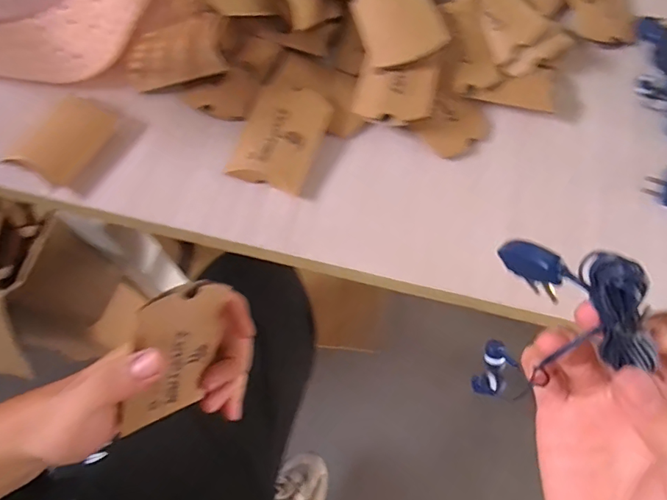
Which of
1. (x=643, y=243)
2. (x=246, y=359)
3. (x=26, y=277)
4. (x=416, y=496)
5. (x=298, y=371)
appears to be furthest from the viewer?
(x=416, y=496)

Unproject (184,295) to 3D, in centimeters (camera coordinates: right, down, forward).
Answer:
(-7.7, 2.4, 24.7)

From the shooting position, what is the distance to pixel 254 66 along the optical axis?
38.9cm

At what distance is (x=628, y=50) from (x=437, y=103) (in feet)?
0.610

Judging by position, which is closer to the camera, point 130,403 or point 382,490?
point 130,403

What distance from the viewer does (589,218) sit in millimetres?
367

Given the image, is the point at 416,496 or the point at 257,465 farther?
the point at 416,496

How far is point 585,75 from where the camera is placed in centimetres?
40.1

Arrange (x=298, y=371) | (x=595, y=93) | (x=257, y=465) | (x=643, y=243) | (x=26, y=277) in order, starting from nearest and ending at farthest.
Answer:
(x=643, y=243) → (x=595, y=93) → (x=257, y=465) → (x=298, y=371) → (x=26, y=277)

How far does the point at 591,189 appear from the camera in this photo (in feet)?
1.224

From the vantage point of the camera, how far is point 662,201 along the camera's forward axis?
0.366 m

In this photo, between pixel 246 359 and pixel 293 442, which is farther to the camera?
pixel 293 442

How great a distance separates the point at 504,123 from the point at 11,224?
721 mm

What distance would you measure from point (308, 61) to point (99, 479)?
1.350 feet

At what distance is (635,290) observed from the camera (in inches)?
6.35

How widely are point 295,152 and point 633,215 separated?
26.2 cm

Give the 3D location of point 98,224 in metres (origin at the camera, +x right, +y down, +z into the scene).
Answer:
(-0.298, -0.032, 0.606)

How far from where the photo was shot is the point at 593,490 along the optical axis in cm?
22.1

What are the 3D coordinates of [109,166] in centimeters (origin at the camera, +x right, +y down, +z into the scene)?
(-17.6, -6.6, 37.4)

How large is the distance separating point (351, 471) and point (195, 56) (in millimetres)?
851

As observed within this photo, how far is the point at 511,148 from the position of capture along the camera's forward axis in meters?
0.384

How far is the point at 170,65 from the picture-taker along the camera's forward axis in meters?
0.384

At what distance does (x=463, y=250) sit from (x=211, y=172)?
7.92 inches
